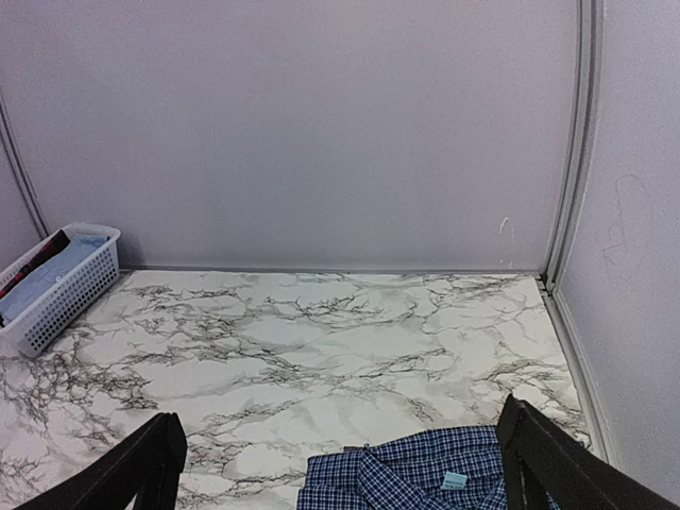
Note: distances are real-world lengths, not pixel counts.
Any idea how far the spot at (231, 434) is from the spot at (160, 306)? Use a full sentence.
The actual distance between the spot at (231, 434) and the spot at (160, 306) is close to 12.7 inches.
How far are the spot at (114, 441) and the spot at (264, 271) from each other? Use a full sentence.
The spot at (264, 271) lies at a distance from the spot at (114, 441) of about 16.0 inches.
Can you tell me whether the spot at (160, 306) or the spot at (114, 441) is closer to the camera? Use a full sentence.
Weighing the spot at (160, 306) against the spot at (114, 441) for camera distance, the nearer is the spot at (114, 441).
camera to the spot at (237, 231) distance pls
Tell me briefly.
The spot at (237, 231) is at a depth of 26.7 inches.
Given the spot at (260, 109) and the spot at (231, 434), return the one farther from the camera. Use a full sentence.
Comparing the spot at (260, 109) with the spot at (231, 434), the object at greater depth is the spot at (260, 109).
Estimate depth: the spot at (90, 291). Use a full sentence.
Measured from the camera, the spot at (90, 291) is 24.8 inches away.
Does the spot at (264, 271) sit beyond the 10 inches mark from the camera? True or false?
true
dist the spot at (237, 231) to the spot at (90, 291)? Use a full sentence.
The actual distance between the spot at (237, 231) and the spot at (90, 291) is close to 13.2 inches.
